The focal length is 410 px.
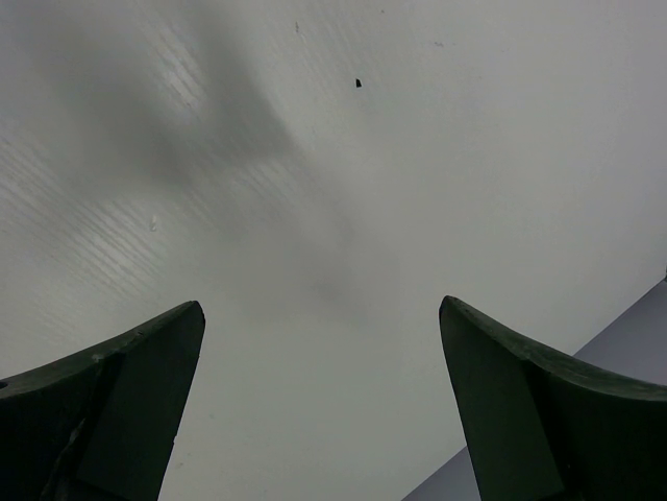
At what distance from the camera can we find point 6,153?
14.8 centimetres

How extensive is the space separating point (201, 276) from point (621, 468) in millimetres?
187

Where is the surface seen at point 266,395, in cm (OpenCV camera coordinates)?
(-4.6, 9.4, 27.5)

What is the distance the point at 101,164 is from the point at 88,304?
68 mm

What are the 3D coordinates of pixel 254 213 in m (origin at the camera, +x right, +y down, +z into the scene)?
(-0.040, -0.020, 0.205)

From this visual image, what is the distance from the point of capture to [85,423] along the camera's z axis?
0.079m

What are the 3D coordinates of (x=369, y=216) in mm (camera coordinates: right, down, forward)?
(19, -21, 238)

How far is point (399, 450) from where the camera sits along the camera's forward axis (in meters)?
0.397

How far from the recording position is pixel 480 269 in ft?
1.019

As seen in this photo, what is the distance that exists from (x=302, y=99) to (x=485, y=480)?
161mm

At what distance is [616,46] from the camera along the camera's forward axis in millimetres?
258

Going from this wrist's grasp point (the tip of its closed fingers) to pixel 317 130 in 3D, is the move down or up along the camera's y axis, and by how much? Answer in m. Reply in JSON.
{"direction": "up", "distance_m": 0.078}

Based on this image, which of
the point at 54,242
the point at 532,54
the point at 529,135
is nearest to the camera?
the point at 54,242

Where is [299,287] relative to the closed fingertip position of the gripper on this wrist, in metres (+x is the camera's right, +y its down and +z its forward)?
(-0.016, 0.001, 0.092)

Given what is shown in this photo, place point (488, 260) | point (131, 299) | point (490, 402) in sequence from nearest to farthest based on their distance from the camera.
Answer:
1. point (490, 402)
2. point (131, 299)
3. point (488, 260)

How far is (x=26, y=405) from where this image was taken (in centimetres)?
6.5

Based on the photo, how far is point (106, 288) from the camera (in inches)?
7.49

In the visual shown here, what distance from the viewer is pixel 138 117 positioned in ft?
0.529

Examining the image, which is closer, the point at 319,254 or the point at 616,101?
the point at 319,254

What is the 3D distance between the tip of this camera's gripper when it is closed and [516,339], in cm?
6.9

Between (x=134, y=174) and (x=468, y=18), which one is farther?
(x=468, y=18)

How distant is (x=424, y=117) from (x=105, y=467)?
0.204m

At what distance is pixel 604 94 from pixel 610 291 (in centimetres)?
23.5

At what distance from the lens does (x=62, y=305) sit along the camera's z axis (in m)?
0.185

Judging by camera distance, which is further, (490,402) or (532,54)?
(532,54)

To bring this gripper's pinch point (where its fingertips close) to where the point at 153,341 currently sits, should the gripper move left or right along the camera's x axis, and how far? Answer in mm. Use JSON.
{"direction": "left", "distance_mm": 43}

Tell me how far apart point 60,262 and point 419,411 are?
12.31 inches
